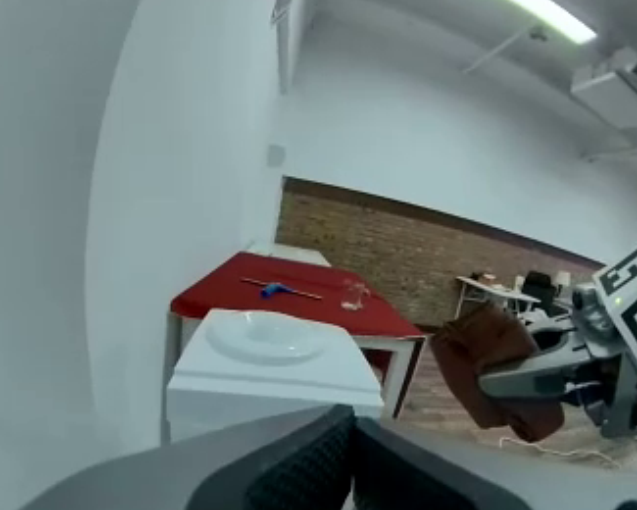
Between the point at (316, 169) and the cloth at pixel (461, 357), what's closest to the camera?
(1) the point at (316, 169)
(2) the cloth at pixel (461, 357)
Answer:
(2) the cloth at pixel (461, 357)
Can you tell how far the white box at pixel (249, 373) is from the camera?
(1) 2.0 feet
(2) 1.2 feet
Answer:
(2) 1.2 feet
How much distance separates the camera from the point at (459, 32)?
(1) 15.7 feet
(2) 7.6 feet
(3) 3.6 feet
(4) 32.5 feet
Answer:
(2) 7.6 feet
At what distance from the camera does the point at (498, 136) appear?
(1) 9.6 feet
(2) 5.6 feet
Answer:
(1) 9.6 feet
Distance of the point at (489, 108) from the lens?
(1) 16.4 feet
(2) 5.4 feet
(3) 28.5 feet
(4) 9.4 feet
Answer:
(4) 9.4 feet
Identify whichever of the point at (402, 42) and the point at (120, 114) lies farther from the camera.
(1) the point at (402, 42)
(2) the point at (120, 114)
Answer:
(1) the point at (402, 42)
What's the distance from my viewpoint to the point at (320, 206)?
(1) 18.7 feet
(2) 9.8 feet
Answer:
(2) 9.8 feet
Measure how far the white box at pixel (249, 373) and the cloth at pixel (461, 357) are from each other.
(1) 0.8 feet
(2) 0.5 feet
Answer:
(1) 0.8 feet
